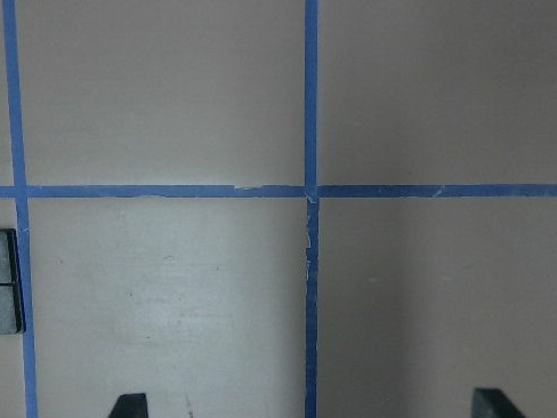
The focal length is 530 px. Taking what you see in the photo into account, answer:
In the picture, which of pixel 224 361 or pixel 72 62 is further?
pixel 224 361

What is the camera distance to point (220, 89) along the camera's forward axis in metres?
0.426

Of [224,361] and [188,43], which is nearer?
[188,43]

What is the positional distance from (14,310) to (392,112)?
0.350 m

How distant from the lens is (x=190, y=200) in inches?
17.13

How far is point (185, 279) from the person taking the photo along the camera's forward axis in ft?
1.451

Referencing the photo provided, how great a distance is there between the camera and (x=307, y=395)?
17.87 inches

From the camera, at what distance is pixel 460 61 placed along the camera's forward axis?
42.5cm

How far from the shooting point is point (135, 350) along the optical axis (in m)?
0.449

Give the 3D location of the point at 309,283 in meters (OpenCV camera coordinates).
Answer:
(0.026, 0.063, 0.443)

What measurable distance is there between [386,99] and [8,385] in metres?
0.401

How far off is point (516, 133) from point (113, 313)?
36.4 centimetres

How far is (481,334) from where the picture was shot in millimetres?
449

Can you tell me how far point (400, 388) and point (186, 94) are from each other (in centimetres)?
30.5

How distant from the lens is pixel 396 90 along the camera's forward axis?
42.7cm

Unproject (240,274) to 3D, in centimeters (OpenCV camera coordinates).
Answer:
(-3.2, 5.5, 44.2)

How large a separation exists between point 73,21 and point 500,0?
1.107 feet

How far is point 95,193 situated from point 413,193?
262 millimetres

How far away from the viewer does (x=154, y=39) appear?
42.1cm

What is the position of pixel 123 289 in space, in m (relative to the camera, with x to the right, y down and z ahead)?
(-0.130, 0.068, 0.443)
